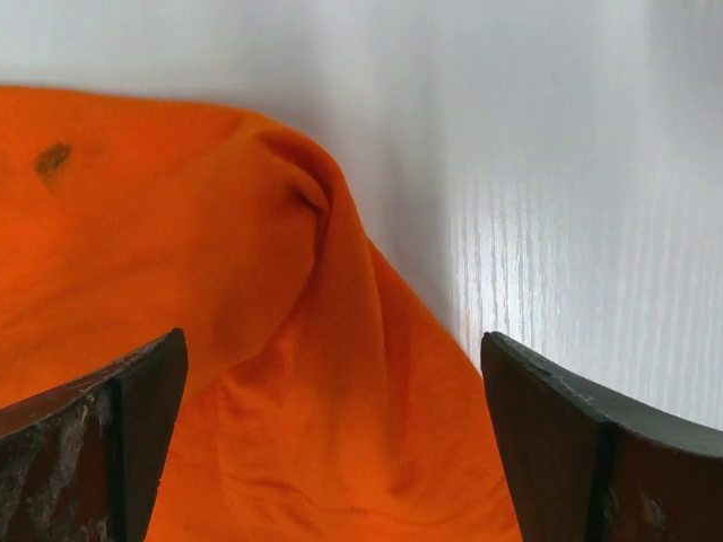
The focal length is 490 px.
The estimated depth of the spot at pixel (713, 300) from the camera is 20.0 centimeters.
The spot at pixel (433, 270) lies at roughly 20.1 centimeters from the camera.
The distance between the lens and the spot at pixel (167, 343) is 12.9 centimeters.
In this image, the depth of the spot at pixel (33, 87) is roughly 19.4 centimeters.
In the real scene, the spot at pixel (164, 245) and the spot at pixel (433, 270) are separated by 11.2 centimeters, point to point.
